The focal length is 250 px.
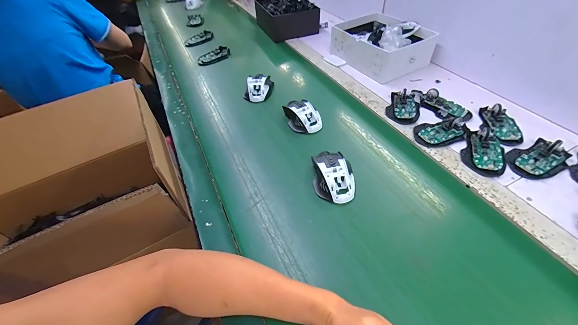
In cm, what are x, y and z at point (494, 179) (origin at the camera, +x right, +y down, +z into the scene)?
(36.7, 3.1, 45.4)

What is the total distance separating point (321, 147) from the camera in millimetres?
535

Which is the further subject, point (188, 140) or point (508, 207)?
point (188, 140)

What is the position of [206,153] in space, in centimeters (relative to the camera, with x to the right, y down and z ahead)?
(-18.0, -1.9, 55.5)

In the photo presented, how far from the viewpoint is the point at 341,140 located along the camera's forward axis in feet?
1.768

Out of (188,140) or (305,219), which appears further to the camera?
(188,140)

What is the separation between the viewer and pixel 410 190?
1.473ft

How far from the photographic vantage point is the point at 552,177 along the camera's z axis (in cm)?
45.1

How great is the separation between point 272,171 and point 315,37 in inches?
25.94

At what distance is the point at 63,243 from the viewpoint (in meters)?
0.373

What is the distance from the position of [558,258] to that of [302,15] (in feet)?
3.002

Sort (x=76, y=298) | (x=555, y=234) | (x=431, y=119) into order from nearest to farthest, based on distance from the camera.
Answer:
1. (x=76, y=298)
2. (x=555, y=234)
3. (x=431, y=119)

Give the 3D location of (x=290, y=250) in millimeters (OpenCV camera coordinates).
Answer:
(2, 136, 390)

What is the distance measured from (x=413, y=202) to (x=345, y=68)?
19.08 inches

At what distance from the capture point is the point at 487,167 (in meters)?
0.464

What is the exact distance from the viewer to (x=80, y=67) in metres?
0.753

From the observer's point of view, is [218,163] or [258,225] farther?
[218,163]

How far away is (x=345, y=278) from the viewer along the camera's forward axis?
37.1 cm

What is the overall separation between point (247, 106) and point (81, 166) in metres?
0.458

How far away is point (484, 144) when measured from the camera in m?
0.498

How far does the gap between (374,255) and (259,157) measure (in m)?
0.288

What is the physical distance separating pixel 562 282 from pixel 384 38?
611 mm

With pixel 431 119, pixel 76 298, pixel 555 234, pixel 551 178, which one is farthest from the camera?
pixel 431 119
